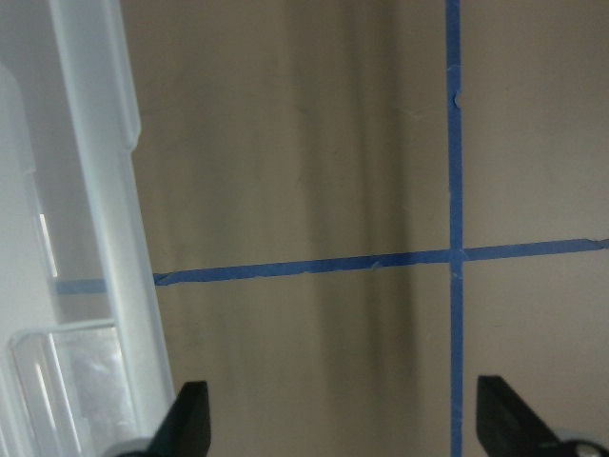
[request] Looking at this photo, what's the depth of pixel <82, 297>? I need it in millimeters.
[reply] 329 millimeters
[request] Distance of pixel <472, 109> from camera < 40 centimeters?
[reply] yes
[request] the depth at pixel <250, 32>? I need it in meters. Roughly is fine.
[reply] 0.30 meters
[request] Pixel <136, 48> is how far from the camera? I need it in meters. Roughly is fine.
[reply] 0.30 meters
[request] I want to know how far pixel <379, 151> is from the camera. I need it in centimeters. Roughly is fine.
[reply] 32 centimeters
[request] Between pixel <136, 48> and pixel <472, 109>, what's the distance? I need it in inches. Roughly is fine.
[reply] 9 inches
